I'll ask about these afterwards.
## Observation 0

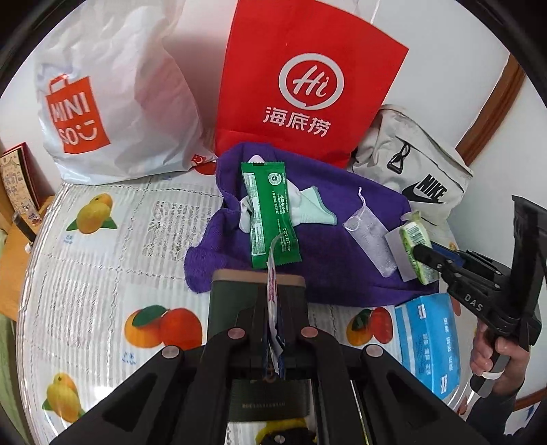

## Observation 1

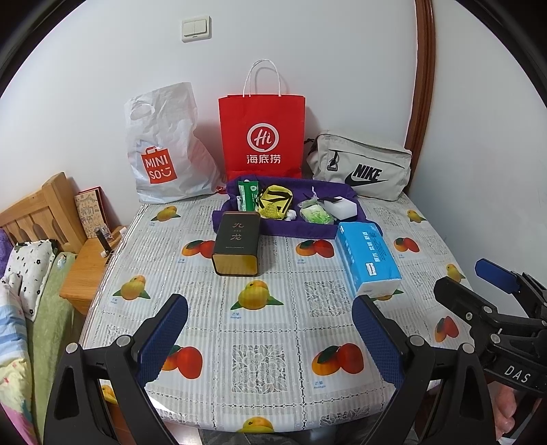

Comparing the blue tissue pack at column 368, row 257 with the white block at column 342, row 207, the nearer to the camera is the blue tissue pack.
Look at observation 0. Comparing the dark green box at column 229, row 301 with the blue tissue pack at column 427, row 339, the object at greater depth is the blue tissue pack.
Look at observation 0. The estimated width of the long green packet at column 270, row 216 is 48 millimetres.
